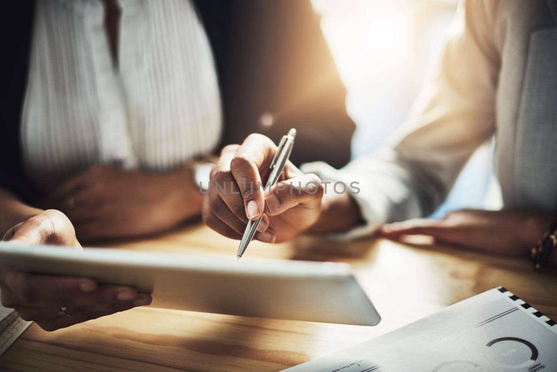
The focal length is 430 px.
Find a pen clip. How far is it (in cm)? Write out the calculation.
Location: (278, 151)
Endpoints: (271, 168), (285, 136)
Size in the image = √((285 - 271)² + (168 - 136)²) = 35 px
Physical size ≈ 3.2 cm
Depth = focal length · physical size / size in the image = 430 · 3.2 / 35 = 39.3 cm
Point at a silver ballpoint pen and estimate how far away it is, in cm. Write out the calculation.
Location: (271, 181)
Endpoints: (238, 258), (293, 128)
Size in the image = √((293 - 238)² + (258 - 128)²) = 141 px
Physical size ≈ 12.7 cm
Depth = focal length · physical size / size in the image = 430 · 12.7 / 141 = 38.7 cm
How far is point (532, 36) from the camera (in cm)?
44.6
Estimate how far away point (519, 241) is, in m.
0.420
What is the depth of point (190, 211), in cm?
52.6
